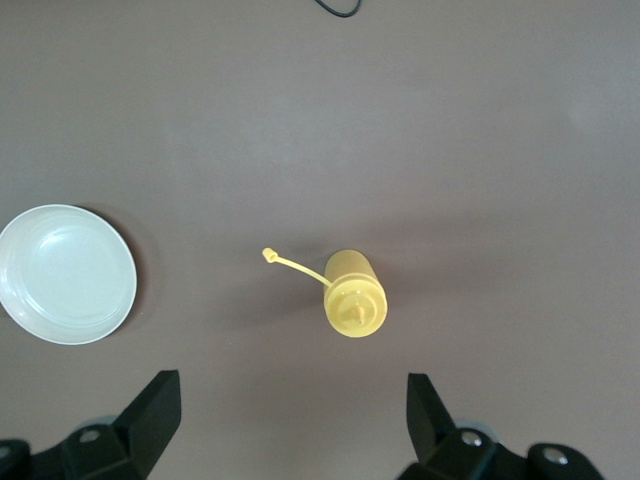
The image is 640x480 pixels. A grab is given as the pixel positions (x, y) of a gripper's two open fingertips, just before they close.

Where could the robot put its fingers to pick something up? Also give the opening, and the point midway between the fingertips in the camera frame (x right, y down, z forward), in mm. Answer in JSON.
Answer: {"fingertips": [[314, 287], [393, 311]], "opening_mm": 87, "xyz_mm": [33, 61, 405]}

